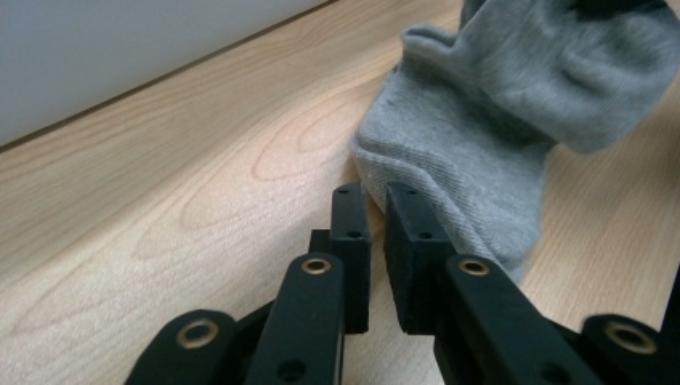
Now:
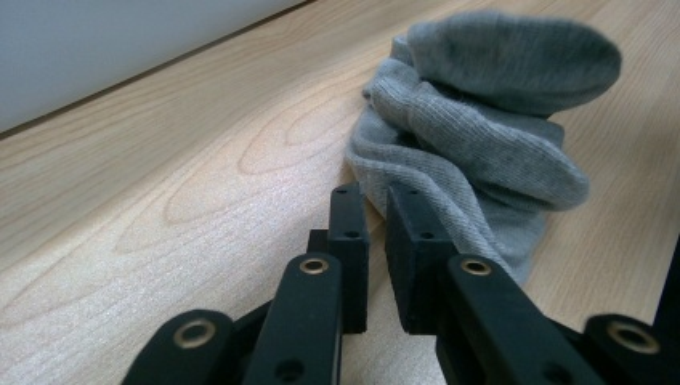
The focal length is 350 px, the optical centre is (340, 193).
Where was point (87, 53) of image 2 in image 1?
[105, 60]
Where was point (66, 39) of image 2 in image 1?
[87, 46]
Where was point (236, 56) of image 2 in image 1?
[249, 62]
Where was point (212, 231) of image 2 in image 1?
[228, 237]
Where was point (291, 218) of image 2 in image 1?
[305, 225]
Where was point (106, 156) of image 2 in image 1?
[123, 161]
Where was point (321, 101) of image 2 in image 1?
[333, 108]
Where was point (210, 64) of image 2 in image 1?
[224, 70]
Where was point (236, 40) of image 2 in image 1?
[248, 45]
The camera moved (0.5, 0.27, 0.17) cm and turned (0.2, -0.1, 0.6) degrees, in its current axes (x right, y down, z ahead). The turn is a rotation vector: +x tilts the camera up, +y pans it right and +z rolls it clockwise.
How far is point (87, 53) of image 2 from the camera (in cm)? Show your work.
In image 1: (105, 60)
Lens distortion: small
With the camera's turn undone = (105, 60) rotated by (-0.2, 0.1, -0.6) degrees = (105, 64)
Parallax in x = 105 - 87 = 18 px
Pixels from centre = 105 - 340 = -235 px
Depth = (focal length * move right - pixels from centre * move ahead) / parallax = (350 * 0.5 - (-235) * 0.17) / 18 = (175 - (-39.95)) / 18 = 214.95 / 18 = 11.9 cm
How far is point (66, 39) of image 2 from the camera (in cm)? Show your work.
In image 1: (87, 46)
Lens distortion: small
With the camera's turn undone = (87, 46) rotated by (-0.2, 0.1, -0.6) degrees = (87, 50)
Parallax in x = 87 - 66 = 21 px
Pixels from centre = 87 - 340 = -253 px
Depth = (focal length * move right - pixels from centre * move ahead) / parallax = (350 * 0.5 - (-253) * 0.17) / 21 = (175 - (-43.01)) / 21 = 218.01 / 21 = 10.4 cm
